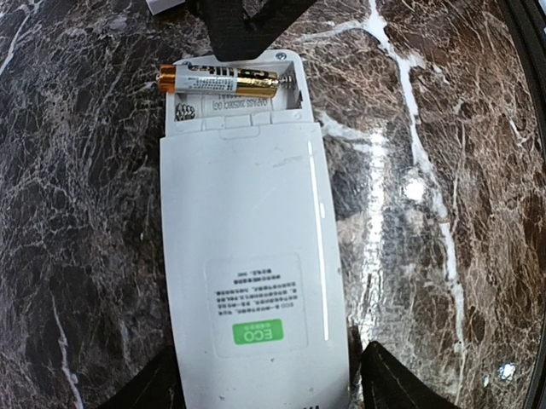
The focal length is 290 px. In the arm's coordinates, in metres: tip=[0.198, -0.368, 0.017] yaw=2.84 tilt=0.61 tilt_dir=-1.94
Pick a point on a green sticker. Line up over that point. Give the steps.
Green sticker: at (260, 331)
Where the gripper would land: (272, 360)
Offset right in the picture ≈ -0.004 m
Offset up in the picture ≈ 0.015 m
Picture right, in the arm's axes = (cos(yaw), sin(yaw)) = (cos(2.84), sin(2.84)) = (-0.955, 0.297)
Picture up, in the arm's axes = (-sin(yaw), cos(yaw)) = (-0.297, -0.955)
Move = offset right × picture right + offset up × picture up = -0.004 × (-0.955, 0.297) + 0.015 × (-0.297, -0.955) = (-0.001, -0.016) m
New position = tip + move = (0.198, -0.368) + (-0.001, -0.016) = (0.197, -0.384) m
Length of the move = √((-0.001)² + (-0.016)²) = 0.016 m
Lined up to begin with (within 0.02 m)? 0.016 < 0.02, so yes
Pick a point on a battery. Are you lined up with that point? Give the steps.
Battery: at (188, 78)
Where the gripper would land: (272, 360)
Offset right in the picture ≈ -0.027 m
Offset up in the picture ≈ 0.095 m
Picture right, in the arm's axes = (cos(yaw), sin(yaw)) = (cos(2.84), sin(2.84)) = (-0.955, 0.297)
Picture up, in the arm's axes = (-sin(yaw), cos(yaw)) = (-0.297, -0.955)
Move = offset right × picture right + offset up × picture up = -0.027 × (-0.955, 0.297) + 0.095 × (-0.297, -0.955) = (-0.002, -0.099) m
New position = tip + move = (0.198, -0.368) + (-0.002, -0.099) = (0.196, -0.467) m
Length of the move = √((-0.002)² + (-0.099)²) = 0.099 m
Lined up (within 0.02 m)? 0.099 ≥ 0.02, so no
